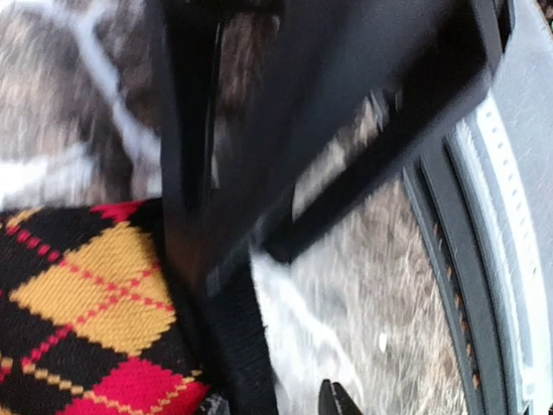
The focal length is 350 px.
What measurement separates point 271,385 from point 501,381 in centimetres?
18.4

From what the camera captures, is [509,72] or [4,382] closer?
[4,382]

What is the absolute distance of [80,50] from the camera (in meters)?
0.086

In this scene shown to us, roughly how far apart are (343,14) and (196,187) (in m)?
0.050

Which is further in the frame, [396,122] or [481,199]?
[481,199]

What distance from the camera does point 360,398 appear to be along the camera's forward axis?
11.8 centimetres

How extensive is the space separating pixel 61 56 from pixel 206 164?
61 millimetres

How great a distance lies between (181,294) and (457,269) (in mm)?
136

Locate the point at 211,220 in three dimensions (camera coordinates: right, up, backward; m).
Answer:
(-0.013, -0.002, -0.066)

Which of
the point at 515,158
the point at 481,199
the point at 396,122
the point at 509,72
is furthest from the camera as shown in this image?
the point at 509,72

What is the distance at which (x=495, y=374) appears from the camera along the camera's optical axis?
170 mm

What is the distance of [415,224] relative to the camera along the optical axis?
14.3cm

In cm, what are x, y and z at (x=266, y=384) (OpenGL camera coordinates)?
(-0.3, -5.1, -9.1)

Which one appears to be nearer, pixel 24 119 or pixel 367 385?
pixel 24 119

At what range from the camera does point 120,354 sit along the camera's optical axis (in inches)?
3.00

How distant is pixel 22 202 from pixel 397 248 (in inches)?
5.24

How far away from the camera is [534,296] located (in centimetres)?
20.0

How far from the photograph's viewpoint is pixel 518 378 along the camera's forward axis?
7.20 inches

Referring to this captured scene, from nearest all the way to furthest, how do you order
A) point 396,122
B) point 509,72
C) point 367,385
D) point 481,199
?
point 396,122, point 367,385, point 481,199, point 509,72

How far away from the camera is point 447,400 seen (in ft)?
0.476

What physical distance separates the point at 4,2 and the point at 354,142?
0.137m

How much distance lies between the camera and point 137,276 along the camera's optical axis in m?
0.082

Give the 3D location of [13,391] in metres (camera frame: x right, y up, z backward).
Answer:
(-0.066, -0.046, -0.061)
